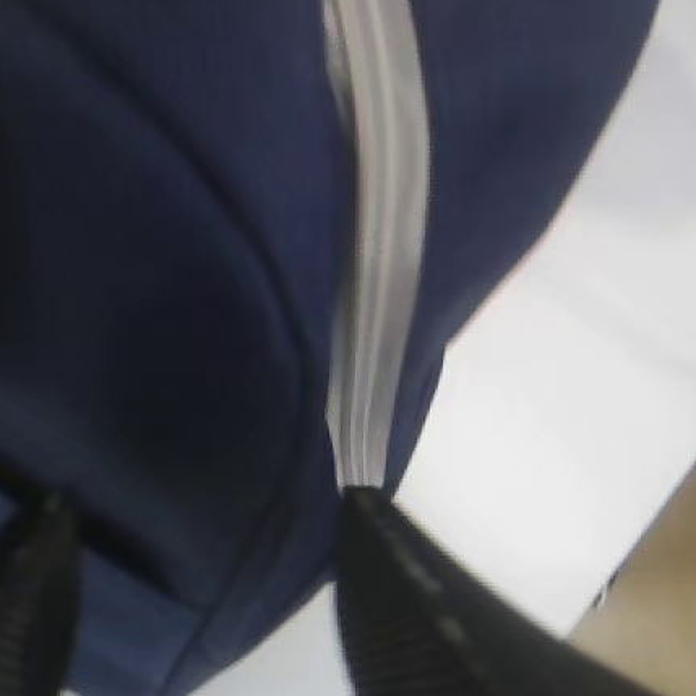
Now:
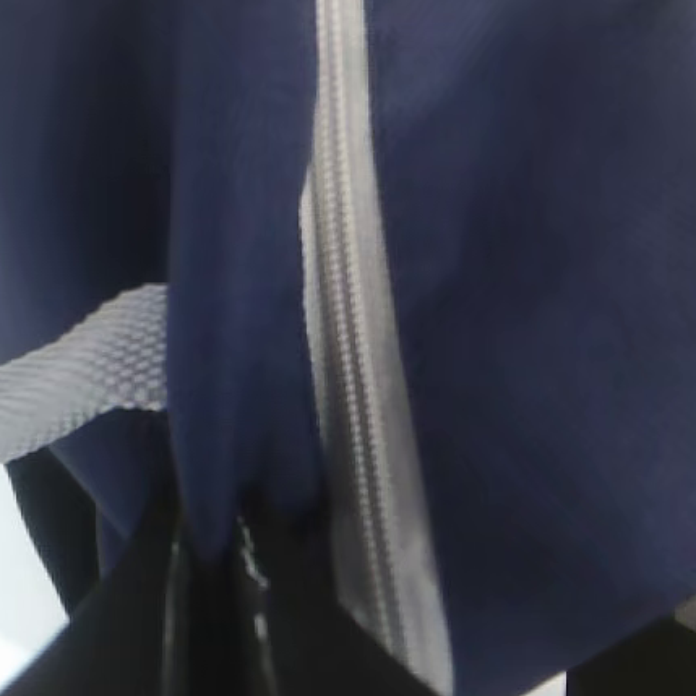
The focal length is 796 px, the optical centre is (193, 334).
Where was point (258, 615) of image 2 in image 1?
on the gripper
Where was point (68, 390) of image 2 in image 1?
moved
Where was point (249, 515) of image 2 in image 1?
on the gripper
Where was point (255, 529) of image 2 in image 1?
on the gripper
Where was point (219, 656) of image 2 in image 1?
on the gripper
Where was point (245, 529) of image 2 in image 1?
on the gripper
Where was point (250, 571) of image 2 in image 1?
on the gripper
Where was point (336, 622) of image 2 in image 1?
on the gripper
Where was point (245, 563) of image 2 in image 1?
on the gripper
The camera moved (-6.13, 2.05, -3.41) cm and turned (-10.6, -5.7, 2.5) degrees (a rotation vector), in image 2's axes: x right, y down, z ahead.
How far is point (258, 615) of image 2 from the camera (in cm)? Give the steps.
Same point in image 1: it moves with the camera, so can't triangulate
Depth by eye ~ 8.2 cm
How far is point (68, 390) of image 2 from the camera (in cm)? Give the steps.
Same point in image 1: it moved, so can't triangulate
Depth by eye ~ 11.0 cm
